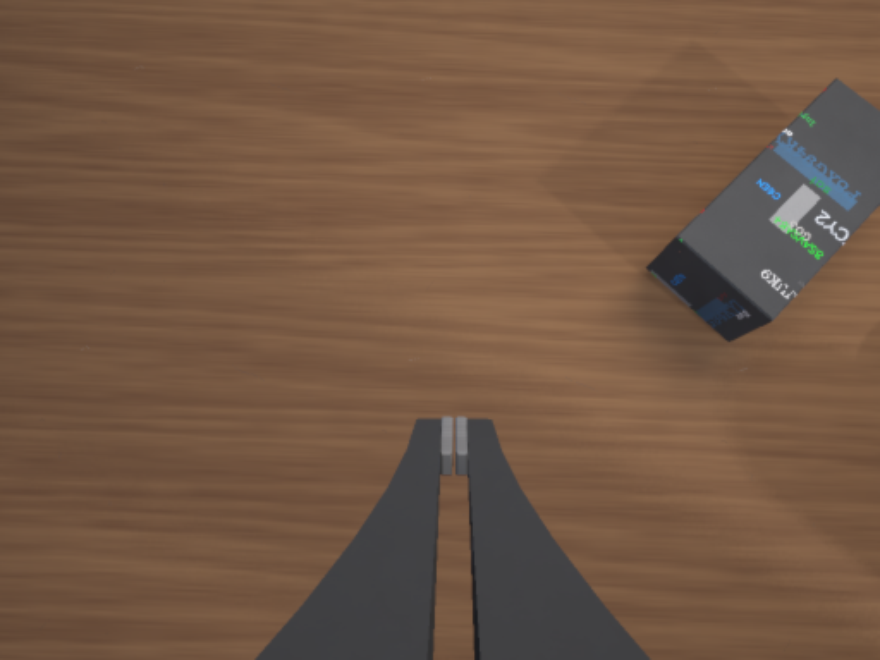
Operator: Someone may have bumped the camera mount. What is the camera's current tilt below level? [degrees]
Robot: 75 degrees.
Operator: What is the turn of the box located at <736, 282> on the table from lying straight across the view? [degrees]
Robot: 44 degrees.
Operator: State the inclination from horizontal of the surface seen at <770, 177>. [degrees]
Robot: 0 degrees.
